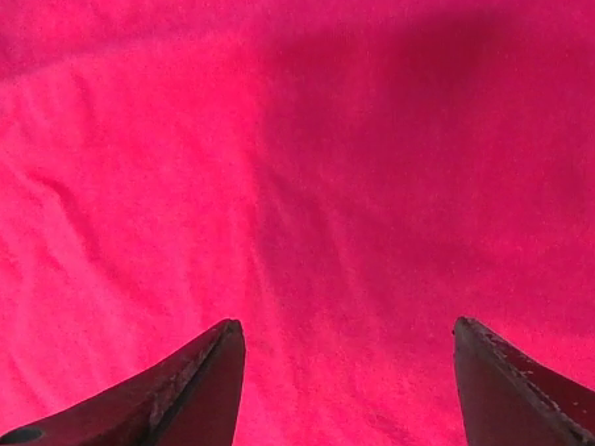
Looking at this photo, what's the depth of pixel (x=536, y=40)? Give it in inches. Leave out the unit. 6
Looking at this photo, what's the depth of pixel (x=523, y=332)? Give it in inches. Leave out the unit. 6
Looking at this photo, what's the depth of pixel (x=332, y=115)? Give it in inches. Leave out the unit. 7
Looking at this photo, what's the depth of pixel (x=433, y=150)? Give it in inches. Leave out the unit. 6
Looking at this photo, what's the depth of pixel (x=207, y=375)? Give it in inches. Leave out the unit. 4
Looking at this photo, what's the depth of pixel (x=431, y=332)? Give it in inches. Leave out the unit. 7
